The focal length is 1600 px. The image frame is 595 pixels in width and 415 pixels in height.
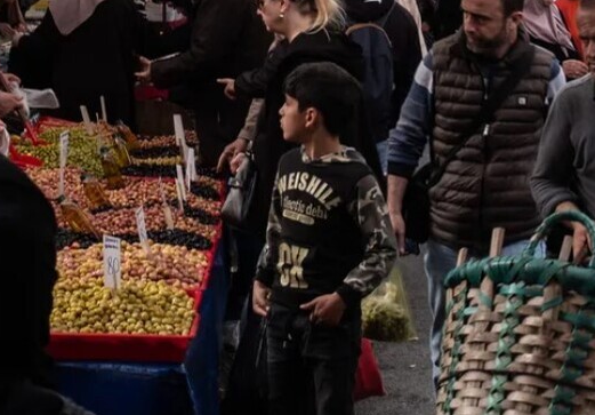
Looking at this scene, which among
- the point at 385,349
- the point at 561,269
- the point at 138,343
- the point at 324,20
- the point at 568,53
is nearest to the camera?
the point at 561,269

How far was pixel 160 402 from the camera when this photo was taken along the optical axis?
5449 millimetres

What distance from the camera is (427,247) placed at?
253 inches

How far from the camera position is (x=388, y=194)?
635 centimetres

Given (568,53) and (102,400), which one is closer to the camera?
(102,400)

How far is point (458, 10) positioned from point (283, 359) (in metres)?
9.02

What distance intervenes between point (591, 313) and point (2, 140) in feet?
14.4

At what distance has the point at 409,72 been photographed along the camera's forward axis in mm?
9926

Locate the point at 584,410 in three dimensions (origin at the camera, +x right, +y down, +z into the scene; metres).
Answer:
(0.65, 0.46, 3.75)

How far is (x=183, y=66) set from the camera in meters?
8.88

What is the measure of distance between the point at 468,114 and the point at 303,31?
0.96 m

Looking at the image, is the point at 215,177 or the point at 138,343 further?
the point at 215,177

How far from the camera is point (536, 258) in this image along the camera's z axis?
12.5 ft

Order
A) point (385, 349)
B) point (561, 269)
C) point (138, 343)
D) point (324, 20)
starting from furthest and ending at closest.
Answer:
point (385, 349) → point (324, 20) → point (138, 343) → point (561, 269)

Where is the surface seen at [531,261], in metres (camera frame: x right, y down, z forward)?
(0.54, 0.12, 3.78)

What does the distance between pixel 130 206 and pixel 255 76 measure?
96cm

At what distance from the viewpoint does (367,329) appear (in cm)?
848

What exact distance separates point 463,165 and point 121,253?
1430mm

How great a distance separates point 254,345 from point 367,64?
221 cm

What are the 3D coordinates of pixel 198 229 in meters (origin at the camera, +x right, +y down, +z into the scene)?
(-0.46, 0.10, 7.41)

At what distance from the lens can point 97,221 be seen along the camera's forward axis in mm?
7599

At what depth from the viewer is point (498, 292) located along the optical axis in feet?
12.6

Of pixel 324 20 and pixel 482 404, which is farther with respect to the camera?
pixel 324 20
